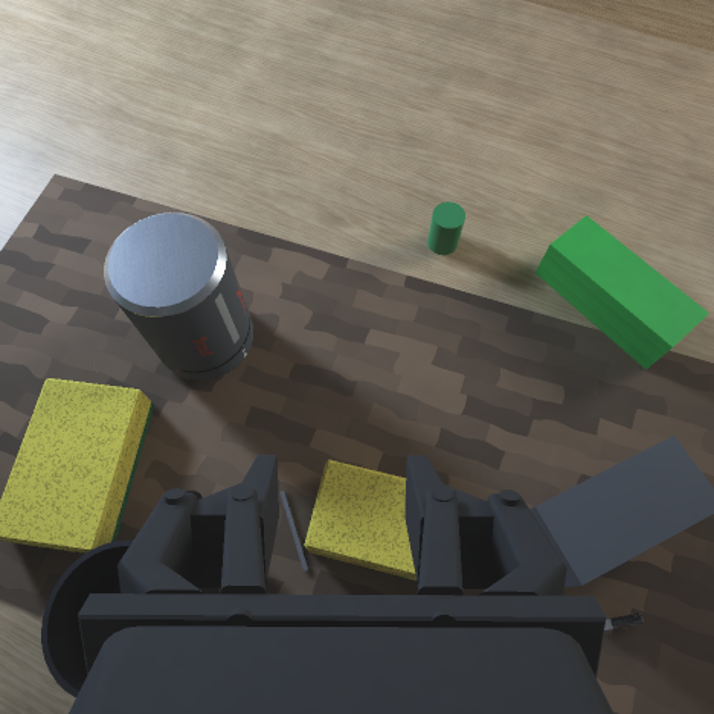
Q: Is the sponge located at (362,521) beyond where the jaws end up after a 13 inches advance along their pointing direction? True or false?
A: False.
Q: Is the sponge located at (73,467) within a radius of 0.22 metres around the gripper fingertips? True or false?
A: False.
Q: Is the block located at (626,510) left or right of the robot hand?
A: Right.
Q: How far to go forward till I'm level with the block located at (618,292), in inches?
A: Approximately 10.4 inches.
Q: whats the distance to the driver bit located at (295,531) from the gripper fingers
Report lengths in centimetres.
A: Approximately 24.1 centimetres.
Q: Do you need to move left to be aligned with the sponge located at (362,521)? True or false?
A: False.
